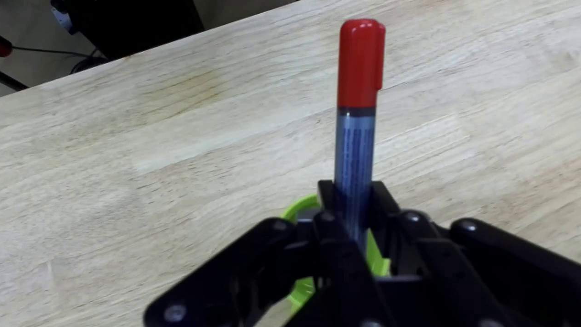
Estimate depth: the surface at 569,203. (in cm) around 34.1 centimetres
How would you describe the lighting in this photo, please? Bright and fairly even
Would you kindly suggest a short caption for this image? Gripper holding a red-capped marker
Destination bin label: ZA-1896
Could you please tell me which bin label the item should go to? The item should go to the bin labelled ZA-1896.
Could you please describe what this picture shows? A black gripper holds a marker with a red cap upright above a light wooden surface, with a bright green round object partly hidden behind the gripper.
